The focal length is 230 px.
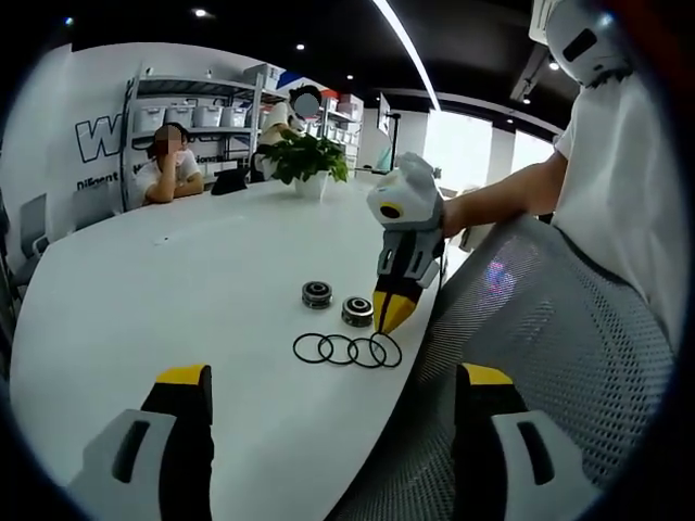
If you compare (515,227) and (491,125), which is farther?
(491,125)

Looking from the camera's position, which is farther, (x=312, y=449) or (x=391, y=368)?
(x=391, y=368)

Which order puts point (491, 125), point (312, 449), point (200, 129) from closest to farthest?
1. point (312, 449)
2. point (200, 129)
3. point (491, 125)

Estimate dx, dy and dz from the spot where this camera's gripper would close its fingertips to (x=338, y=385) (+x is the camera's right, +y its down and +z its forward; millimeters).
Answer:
(-8, 59, 83)

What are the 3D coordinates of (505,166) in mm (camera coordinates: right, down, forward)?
(3937, -2347, 4136)

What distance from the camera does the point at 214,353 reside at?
207 mm

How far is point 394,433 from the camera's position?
0.539 ft

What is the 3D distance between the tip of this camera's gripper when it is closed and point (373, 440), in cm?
9.7

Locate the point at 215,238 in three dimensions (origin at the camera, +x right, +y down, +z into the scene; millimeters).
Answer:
(-302, -60, 483)

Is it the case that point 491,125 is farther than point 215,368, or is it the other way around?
point 491,125

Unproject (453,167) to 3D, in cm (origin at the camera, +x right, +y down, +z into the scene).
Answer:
(271.7, -235.6, 480.1)

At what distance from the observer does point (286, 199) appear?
0.920m

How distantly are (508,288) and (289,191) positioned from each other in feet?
3.455

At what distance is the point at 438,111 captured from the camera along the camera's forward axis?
4429 mm

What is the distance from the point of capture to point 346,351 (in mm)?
241

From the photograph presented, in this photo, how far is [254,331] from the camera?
24.9 cm

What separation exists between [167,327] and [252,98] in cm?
329.2

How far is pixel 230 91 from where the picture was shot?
1.973 m

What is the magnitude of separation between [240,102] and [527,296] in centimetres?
358.4

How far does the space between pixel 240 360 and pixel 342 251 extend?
0.322 meters

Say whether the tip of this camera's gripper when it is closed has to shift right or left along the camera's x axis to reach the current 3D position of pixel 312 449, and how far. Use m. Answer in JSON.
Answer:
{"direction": "left", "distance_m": 0.028}

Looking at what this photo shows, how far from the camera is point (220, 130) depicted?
184.0 cm

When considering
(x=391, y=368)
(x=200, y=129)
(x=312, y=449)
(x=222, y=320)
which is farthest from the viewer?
(x=200, y=129)

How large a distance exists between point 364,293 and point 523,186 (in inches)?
12.08

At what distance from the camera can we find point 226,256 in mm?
405

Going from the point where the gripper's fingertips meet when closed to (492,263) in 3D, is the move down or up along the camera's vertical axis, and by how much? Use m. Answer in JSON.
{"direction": "up", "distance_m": 0.059}

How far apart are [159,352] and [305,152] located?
0.861m
